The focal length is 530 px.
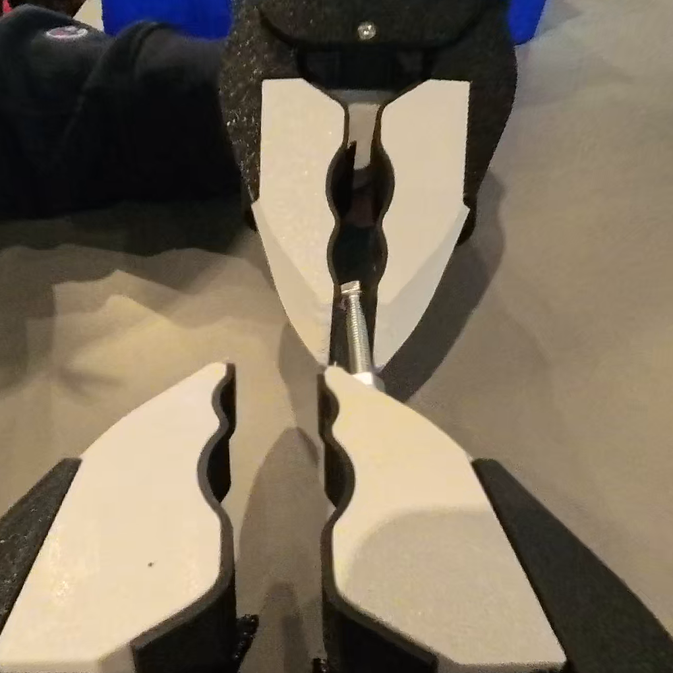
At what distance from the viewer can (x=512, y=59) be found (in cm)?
18.4

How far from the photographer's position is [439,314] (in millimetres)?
228

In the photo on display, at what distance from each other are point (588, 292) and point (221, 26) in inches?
10.54

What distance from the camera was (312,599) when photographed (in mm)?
145

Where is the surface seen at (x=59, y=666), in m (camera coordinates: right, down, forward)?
(-0.032, 0.038, 0.053)

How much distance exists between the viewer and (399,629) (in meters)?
0.062

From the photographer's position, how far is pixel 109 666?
0.054m

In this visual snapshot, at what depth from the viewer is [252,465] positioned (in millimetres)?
177

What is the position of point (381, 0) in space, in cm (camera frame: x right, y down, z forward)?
(1.2, -10.0, 18.3)

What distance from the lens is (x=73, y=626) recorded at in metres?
0.058

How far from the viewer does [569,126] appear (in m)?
0.331

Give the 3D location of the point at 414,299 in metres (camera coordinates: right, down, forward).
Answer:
(0.022, -0.009, 0.164)

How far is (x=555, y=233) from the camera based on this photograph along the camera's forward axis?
0.264 m
